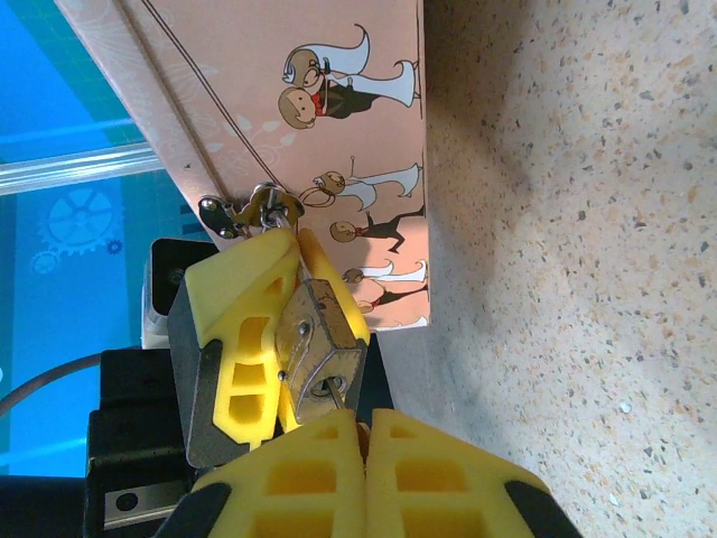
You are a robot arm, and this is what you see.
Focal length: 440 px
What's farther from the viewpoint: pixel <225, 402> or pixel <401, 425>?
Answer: Pixel <225, 402>
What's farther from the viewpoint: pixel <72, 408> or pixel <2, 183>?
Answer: Pixel <2, 183>
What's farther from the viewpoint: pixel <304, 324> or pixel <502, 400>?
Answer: Pixel <502, 400>
